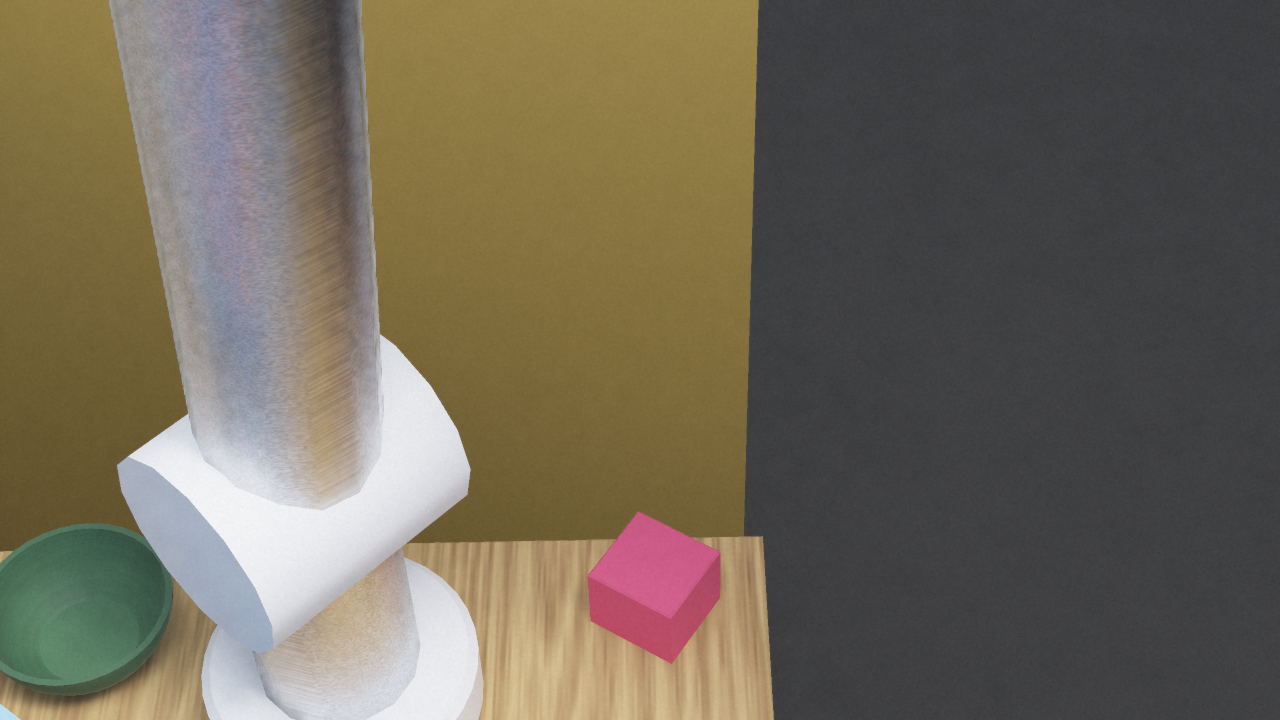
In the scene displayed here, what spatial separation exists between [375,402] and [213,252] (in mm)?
119

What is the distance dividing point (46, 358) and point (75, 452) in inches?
3.78

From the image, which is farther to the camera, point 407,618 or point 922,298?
point 922,298

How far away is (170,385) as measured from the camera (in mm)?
1313

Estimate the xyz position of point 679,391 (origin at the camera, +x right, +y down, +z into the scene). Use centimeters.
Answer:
(2.6, 2.1, 132.2)

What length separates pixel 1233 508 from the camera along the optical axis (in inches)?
79.44

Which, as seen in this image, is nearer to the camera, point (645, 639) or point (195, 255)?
point (195, 255)

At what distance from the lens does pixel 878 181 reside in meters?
2.338

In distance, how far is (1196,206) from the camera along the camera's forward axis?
230.0 cm

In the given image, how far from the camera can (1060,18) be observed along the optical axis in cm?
252.3

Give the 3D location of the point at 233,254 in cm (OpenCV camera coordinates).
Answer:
(-12.2, -3.2, 60.8)

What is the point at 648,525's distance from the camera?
2.961 feet

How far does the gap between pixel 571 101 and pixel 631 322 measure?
18.7 cm

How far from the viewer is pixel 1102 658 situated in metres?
1.906

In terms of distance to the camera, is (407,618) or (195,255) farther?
(407,618)

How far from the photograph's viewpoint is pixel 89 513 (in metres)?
1.416

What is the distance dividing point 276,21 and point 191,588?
1.020ft

